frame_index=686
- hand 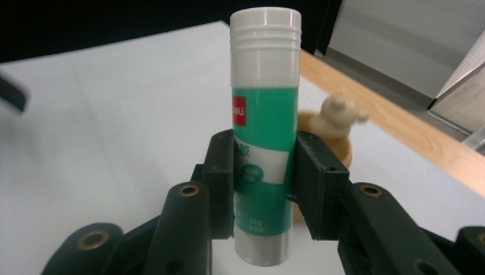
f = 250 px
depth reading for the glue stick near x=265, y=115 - 8 centimeters
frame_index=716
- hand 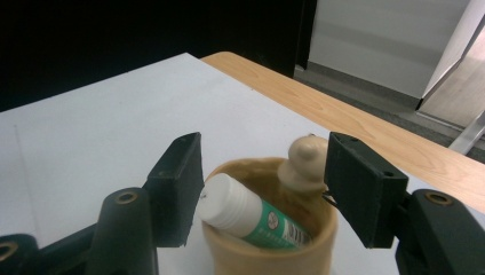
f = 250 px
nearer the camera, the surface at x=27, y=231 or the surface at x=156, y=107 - The surface at x=27, y=231
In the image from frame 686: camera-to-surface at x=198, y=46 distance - 46 centimeters
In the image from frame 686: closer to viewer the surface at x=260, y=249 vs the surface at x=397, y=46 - The surface at x=260, y=249
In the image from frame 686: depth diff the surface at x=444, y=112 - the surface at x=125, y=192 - 98 centimeters
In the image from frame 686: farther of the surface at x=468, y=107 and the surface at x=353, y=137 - The surface at x=468, y=107
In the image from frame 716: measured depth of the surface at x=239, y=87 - 41 centimeters
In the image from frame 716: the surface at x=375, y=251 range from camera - 20 centimeters
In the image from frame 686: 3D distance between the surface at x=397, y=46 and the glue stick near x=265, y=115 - 150 centimeters
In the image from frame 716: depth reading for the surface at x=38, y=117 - 35 centimeters
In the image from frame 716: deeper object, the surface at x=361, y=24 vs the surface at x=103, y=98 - The surface at x=361, y=24
